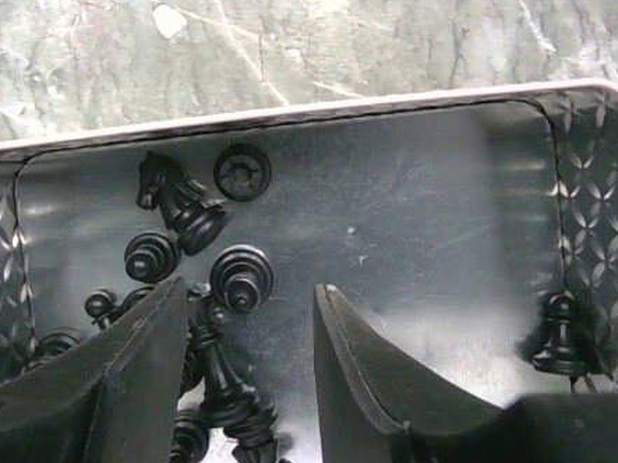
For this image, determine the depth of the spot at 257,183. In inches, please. roughly 7 inches
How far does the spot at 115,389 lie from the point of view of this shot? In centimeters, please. roughly 8 centimeters
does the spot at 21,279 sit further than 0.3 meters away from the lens no
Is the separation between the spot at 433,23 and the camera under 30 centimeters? yes
